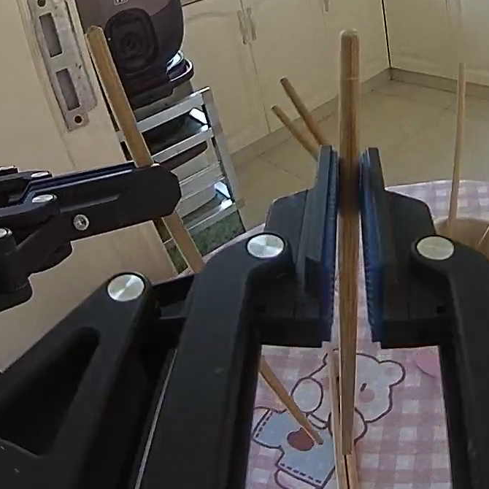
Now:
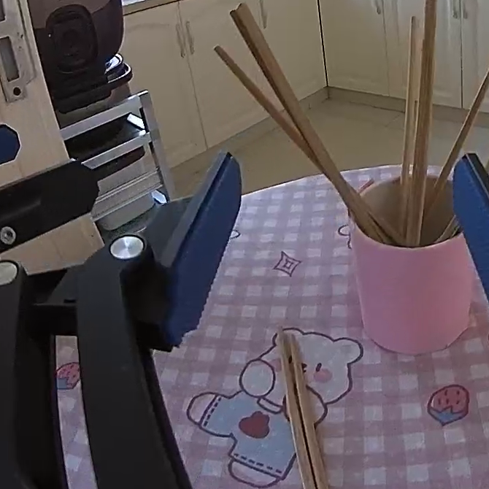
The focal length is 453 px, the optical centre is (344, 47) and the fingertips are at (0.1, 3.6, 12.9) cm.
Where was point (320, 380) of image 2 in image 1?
[363, 400]
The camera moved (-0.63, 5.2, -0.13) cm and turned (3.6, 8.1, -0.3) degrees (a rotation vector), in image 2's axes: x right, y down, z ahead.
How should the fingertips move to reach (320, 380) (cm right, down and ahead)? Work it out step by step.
Same point in image 1: (363, 400)
Lens distortion: too large to triangulate
Depth: about 24.1 cm
Right of the camera: about -1.6 cm
Down from the camera: about 22.2 cm
From the fingertips = (right, down, depth) - fingertips = (-1.6, 22.2, 24.1) - (0.1, 3.6, 12.9) = (-1.7, 18.6, 11.2) cm
If I closed now, would that point be between the fingertips? no
